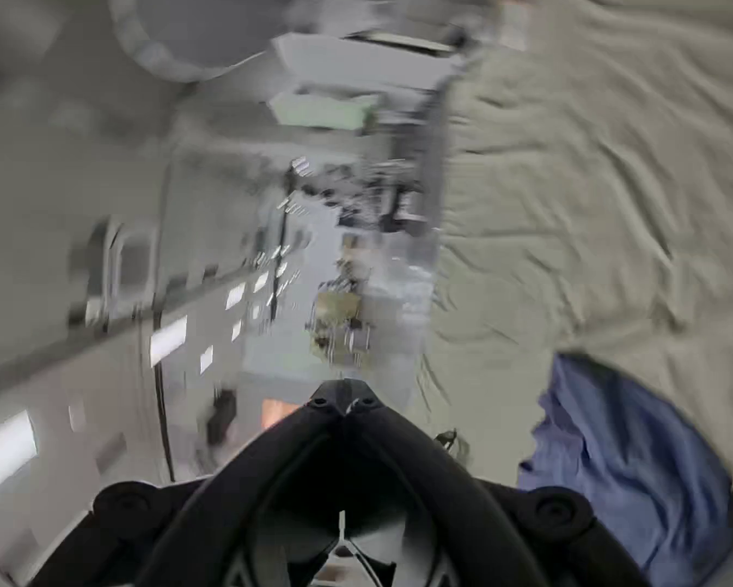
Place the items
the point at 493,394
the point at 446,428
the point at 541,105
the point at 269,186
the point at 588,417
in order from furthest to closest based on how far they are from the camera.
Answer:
the point at 269,186, the point at 446,428, the point at 493,394, the point at 541,105, the point at 588,417

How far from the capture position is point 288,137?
18.512 ft

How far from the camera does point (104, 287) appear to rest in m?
2.536

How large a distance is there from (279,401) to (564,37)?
8247mm

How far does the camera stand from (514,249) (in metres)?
0.616

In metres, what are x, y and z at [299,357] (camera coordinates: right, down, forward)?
(-1.721, 1.714, 7.924)

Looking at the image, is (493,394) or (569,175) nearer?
(569,175)

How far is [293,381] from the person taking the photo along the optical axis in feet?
24.383

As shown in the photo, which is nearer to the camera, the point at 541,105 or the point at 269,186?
the point at 541,105

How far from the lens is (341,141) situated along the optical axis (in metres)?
5.639

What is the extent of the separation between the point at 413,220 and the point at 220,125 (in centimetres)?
485.0

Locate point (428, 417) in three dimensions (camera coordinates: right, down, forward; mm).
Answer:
(236, 468, 1104)

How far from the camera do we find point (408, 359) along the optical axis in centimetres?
379.1

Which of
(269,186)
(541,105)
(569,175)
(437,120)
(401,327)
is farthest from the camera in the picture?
(269,186)

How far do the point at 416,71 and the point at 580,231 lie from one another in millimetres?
3239

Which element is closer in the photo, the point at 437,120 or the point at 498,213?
the point at 498,213

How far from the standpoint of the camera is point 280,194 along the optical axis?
293.95 inches

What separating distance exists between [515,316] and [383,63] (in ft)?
10.331

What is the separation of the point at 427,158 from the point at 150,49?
312.5 cm

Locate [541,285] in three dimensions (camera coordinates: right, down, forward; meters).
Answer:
(0.320, -0.006, 0.513)

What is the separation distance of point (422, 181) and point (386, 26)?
262.3cm

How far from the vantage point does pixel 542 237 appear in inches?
20.27

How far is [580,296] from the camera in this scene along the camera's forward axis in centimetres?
40.4
